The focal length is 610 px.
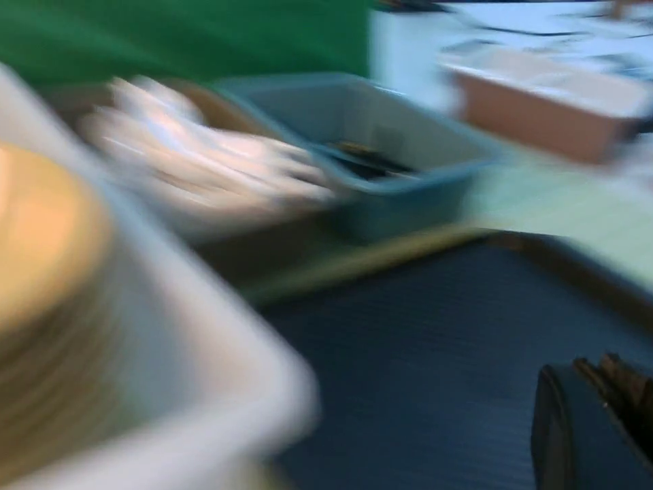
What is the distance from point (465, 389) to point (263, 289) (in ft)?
0.714

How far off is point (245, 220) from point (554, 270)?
347 mm

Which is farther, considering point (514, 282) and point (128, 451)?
point (514, 282)

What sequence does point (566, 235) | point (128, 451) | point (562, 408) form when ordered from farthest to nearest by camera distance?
point (566, 235)
point (128, 451)
point (562, 408)

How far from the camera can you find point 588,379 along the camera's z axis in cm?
10.4

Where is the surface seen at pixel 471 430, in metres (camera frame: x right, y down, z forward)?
(0.109, 0.140, 0.457)

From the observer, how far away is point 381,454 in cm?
43.5

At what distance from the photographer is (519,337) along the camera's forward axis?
557 mm

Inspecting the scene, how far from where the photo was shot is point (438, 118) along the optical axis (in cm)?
78.6

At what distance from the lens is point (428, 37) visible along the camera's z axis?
1544 mm

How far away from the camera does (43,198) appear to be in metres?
0.372

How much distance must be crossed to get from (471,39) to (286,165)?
1135 millimetres

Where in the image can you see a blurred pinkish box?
(548,108)

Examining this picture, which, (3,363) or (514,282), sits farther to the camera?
(514,282)

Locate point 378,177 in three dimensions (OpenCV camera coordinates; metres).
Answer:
(0.062, -0.080, 0.733)

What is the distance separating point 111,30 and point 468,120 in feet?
1.874

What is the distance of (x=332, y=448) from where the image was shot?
43.8 centimetres

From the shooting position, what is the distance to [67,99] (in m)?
0.689
